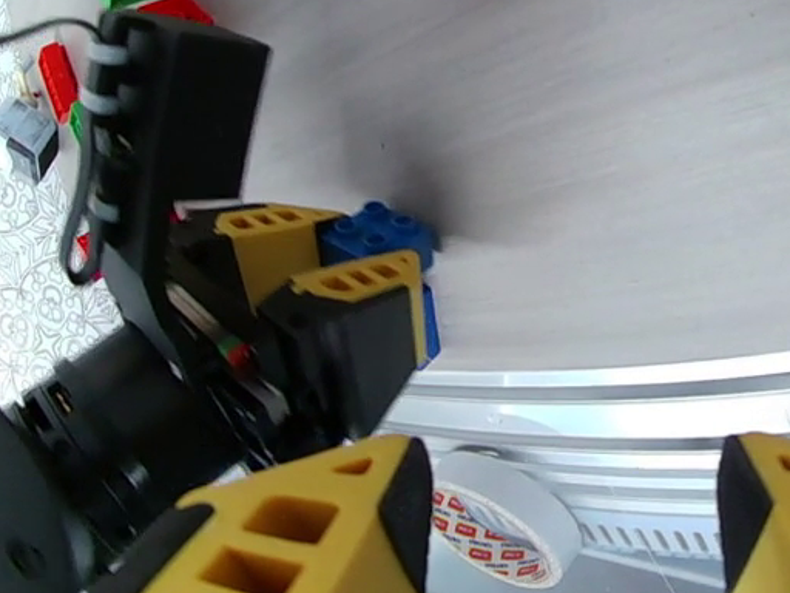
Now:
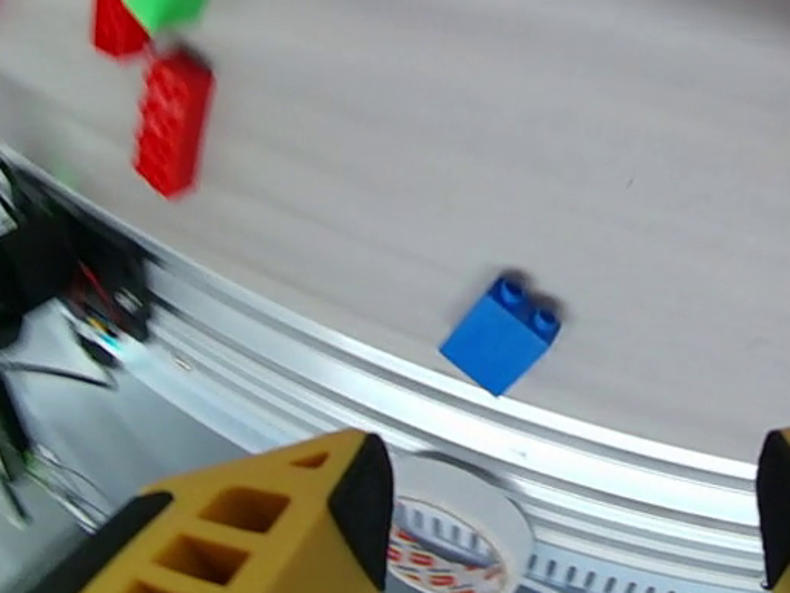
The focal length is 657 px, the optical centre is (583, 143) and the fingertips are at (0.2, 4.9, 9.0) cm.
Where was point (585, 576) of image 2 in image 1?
[638, 536]
